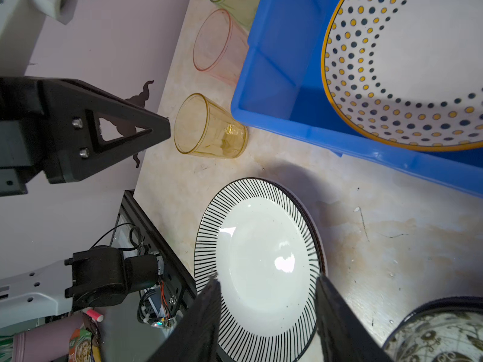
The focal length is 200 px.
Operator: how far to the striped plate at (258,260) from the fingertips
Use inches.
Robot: 8.2 inches
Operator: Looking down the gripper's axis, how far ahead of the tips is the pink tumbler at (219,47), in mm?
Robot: 252 millimeters
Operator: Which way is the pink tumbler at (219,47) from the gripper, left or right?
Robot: Left
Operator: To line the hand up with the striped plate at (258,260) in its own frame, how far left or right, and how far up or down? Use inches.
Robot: Left 0.4 inches, down 5.9 inches
